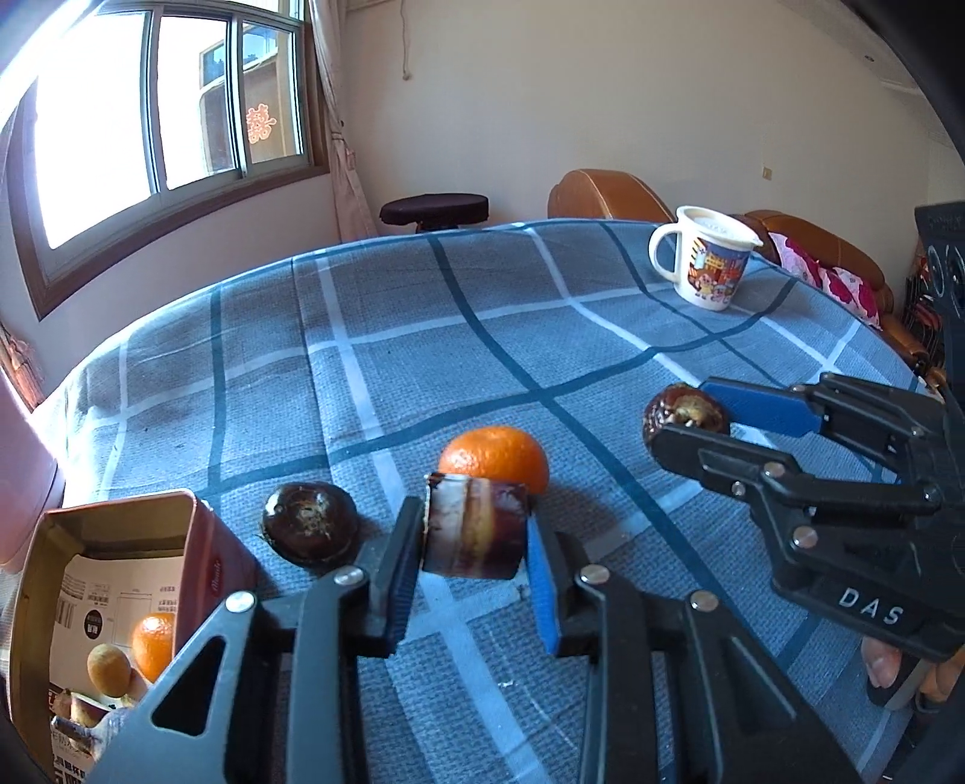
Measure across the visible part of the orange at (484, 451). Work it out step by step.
Real span ~ 4.5 cm
Edges: (448, 442), (548, 467)
Apparent span = sqrt((548 - 448)**2 + (467 - 442)**2) = 103 px
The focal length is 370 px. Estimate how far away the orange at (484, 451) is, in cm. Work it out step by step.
Depth = focal length * real span / apparent span = 370 * 4.5 / 103 = 16.2 cm
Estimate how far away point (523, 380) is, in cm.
24.1
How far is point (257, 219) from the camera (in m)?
1.277
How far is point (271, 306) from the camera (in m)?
0.267
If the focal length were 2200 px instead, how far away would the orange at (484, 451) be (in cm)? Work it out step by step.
Depth = focal length * real span / apparent span = 2200 * 4.5 / 103 = 96.1 cm
